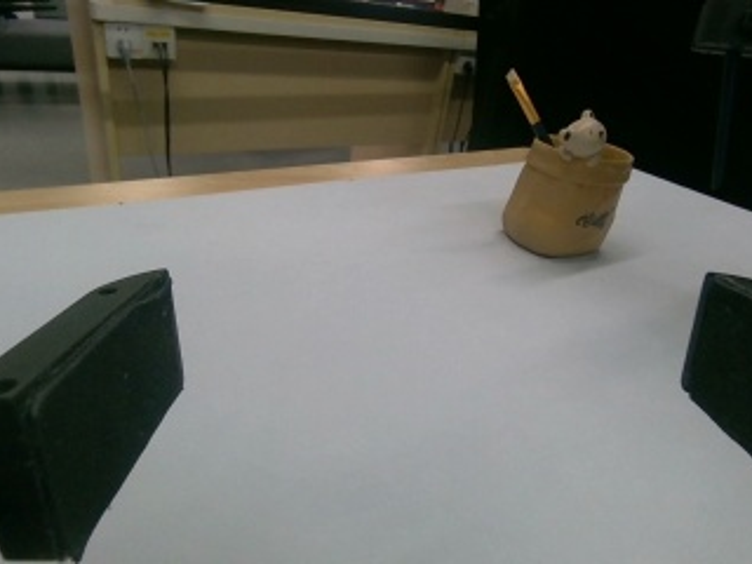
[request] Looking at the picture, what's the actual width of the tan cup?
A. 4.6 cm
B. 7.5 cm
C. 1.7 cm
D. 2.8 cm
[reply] B
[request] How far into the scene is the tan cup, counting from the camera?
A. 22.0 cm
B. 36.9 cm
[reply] B
